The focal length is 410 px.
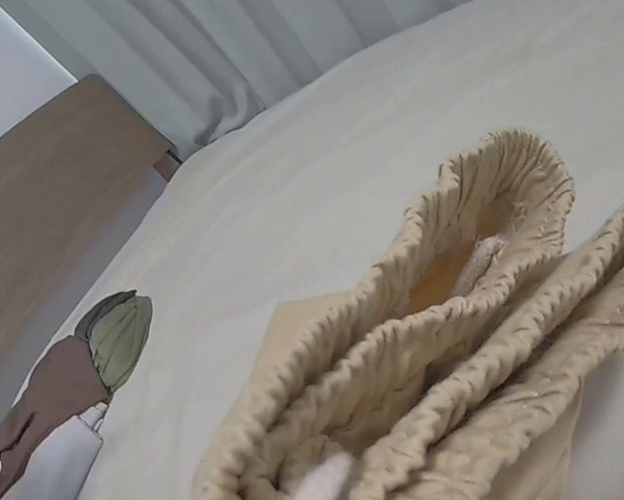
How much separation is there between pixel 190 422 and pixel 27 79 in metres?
1.415

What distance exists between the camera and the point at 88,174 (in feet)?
3.898

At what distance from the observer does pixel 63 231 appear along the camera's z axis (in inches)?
41.94

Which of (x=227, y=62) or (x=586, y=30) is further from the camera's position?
(x=227, y=62)

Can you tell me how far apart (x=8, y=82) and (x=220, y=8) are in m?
0.715

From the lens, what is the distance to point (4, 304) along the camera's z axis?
865mm

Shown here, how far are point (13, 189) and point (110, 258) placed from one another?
342 mm

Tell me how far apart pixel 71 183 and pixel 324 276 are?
108.2cm

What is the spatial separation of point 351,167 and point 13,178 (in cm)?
100.1

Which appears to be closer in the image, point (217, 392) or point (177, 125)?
point (217, 392)

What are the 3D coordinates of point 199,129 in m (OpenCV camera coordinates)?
(-0.376, -0.417, 1.380)

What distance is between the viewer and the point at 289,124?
91.9 cm

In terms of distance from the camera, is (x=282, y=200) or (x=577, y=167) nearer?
(x=577, y=167)

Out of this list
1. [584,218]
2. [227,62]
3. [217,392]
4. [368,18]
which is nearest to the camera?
[584,218]

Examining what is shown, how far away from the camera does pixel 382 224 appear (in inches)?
14.39

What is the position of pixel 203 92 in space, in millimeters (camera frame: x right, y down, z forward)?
(-345, -518, 1311)

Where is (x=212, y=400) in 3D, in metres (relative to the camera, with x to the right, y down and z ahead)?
(-0.087, 0.127, 0.330)

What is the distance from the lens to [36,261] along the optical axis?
972 mm

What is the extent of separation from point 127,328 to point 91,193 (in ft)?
2.664

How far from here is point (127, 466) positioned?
1.105 feet

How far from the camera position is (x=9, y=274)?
0.902 metres

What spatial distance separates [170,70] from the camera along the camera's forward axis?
1.273 meters

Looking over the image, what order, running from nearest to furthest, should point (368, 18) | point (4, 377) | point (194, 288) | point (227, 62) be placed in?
point (194, 288) < point (4, 377) < point (368, 18) < point (227, 62)
